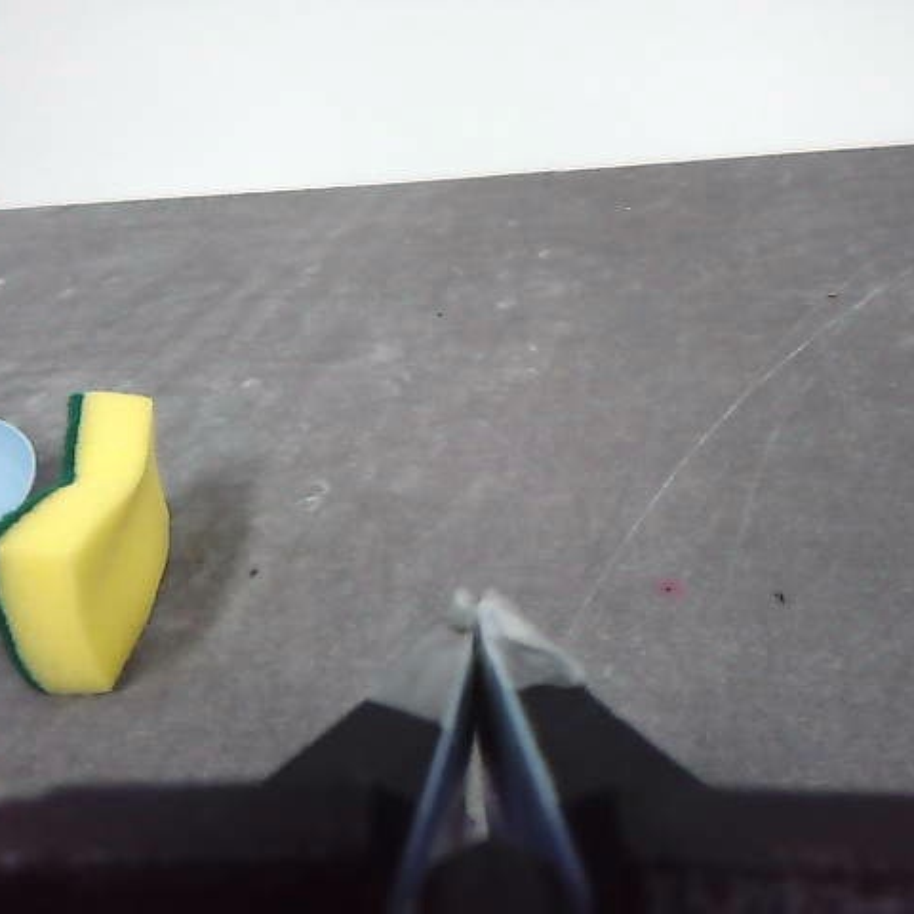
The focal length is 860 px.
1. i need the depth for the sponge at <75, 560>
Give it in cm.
26.3 centimeters
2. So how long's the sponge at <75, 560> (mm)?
110 millimeters
